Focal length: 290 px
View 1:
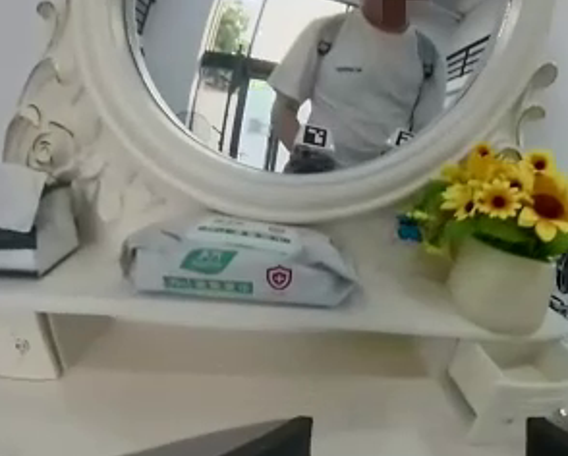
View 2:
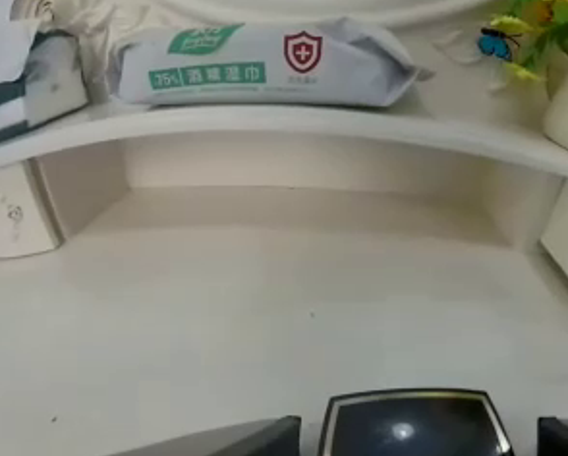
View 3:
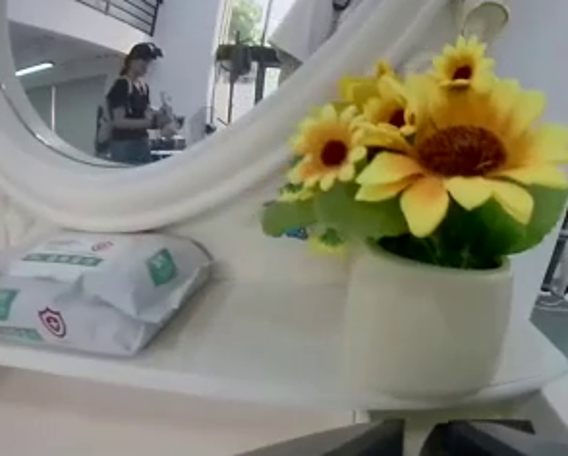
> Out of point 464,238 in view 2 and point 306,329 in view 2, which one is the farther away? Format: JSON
{"answer": "point 464,238 in view 2"}
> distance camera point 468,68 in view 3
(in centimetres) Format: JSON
{"answer_cm": 11.6}
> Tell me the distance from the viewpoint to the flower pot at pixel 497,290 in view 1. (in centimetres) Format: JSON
{"answer_cm": 20.8}
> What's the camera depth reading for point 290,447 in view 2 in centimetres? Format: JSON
{"answer_cm": 7.7}
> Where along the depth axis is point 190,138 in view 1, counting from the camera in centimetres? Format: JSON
{"answer_cm": 33.2}
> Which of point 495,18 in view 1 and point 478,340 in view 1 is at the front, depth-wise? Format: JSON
{"answer": "point 478,340 in view 1"}
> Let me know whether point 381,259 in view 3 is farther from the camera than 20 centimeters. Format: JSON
{"answer": false}
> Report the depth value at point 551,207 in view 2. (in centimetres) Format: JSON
{"answer_cm": 15.6}
